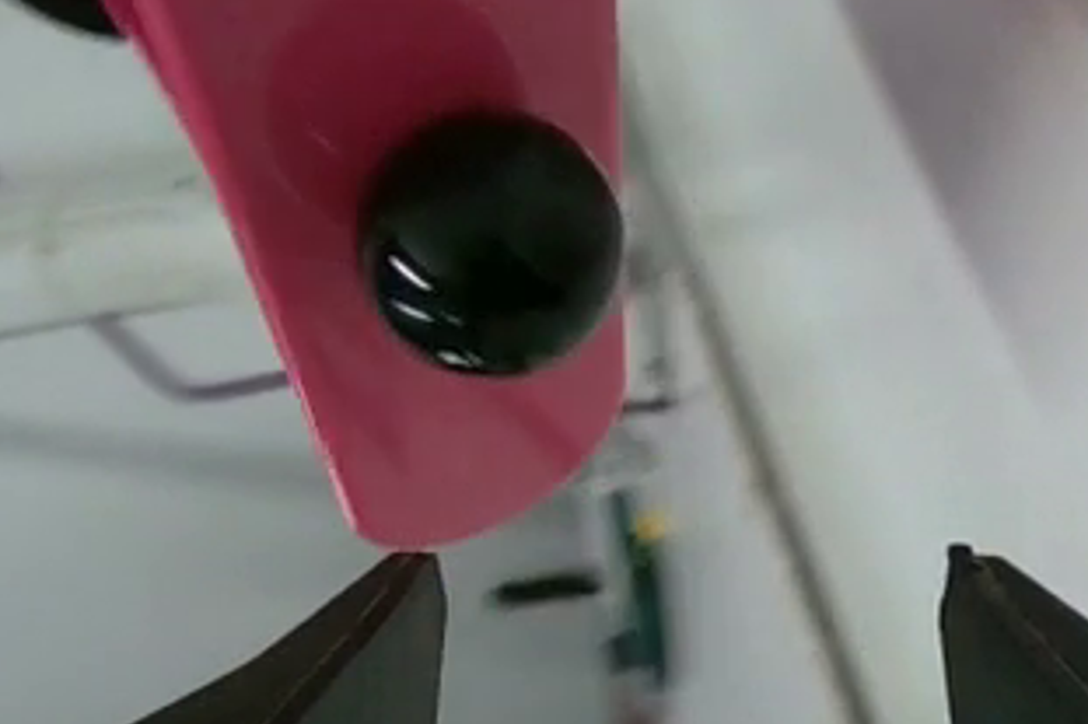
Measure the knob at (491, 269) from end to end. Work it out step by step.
Real size ~ 3.0 cm
Edges: (491, 110), (491, 375)
Size in the image = 375 - 110 = 265 px
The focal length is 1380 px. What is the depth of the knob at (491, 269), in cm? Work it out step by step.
Distance from the camera = focal length * real size / size in the image = 1380 * 3.0 / 265 = 15.6 cm
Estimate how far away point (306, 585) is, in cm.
144.6
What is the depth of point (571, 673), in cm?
167.9
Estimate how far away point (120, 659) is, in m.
1.441
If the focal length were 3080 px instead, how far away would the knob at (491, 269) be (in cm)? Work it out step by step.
Distance from the camera = focal length * real size / size in the image = 3080 * 3.0 / 265 = 34.9 cm
